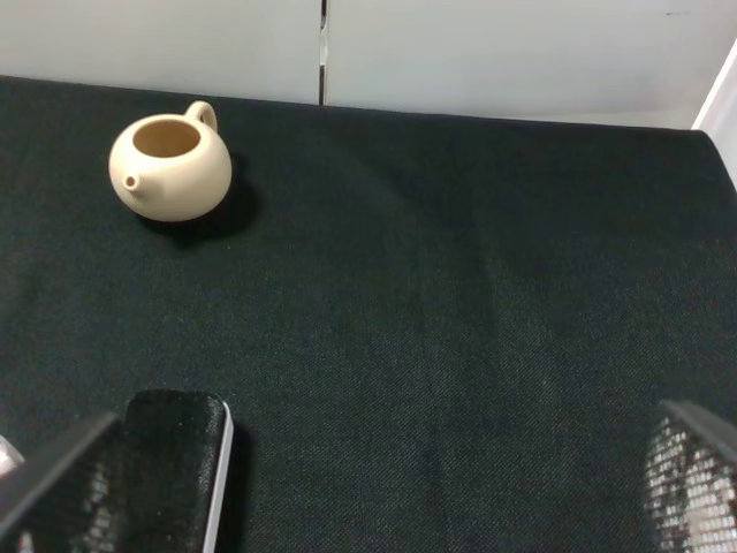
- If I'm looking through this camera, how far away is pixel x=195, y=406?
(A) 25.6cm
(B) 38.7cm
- (B)
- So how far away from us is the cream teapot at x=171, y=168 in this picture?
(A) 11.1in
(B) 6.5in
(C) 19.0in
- (C)
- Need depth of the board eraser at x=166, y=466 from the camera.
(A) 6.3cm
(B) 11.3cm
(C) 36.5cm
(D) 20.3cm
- (C)
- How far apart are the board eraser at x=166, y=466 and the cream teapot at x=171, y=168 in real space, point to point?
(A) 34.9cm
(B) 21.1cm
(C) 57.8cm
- (B)
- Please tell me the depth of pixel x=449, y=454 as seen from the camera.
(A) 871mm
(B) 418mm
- (B)
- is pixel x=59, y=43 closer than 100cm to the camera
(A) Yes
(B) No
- (A)
